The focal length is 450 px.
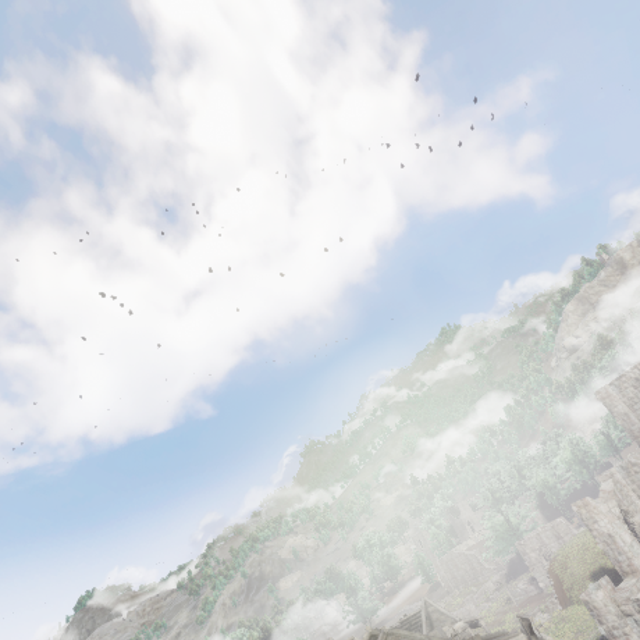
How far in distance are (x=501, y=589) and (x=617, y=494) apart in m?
47.5

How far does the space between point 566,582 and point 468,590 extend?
165 feet

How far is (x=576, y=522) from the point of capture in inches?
2711

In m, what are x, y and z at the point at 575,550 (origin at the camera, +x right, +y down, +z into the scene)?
(19.18, 17.37, 31.02)

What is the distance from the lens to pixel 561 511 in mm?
70906

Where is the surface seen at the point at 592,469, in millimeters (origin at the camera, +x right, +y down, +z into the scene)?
(46212, 25665, 71102)

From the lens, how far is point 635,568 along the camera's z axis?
2300 cm

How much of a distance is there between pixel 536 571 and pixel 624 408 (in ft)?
77.4

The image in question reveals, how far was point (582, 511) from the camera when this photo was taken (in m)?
25.3

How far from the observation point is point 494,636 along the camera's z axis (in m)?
25.2

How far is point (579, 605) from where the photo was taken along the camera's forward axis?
27.6m

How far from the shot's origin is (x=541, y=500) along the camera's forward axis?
2886 inches

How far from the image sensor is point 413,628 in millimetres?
45812

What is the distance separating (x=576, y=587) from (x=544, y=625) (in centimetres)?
395

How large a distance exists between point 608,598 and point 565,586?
12.6 metres

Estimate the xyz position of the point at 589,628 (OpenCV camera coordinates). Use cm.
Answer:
(1651, 1893, 2490)

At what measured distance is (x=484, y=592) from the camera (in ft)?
214
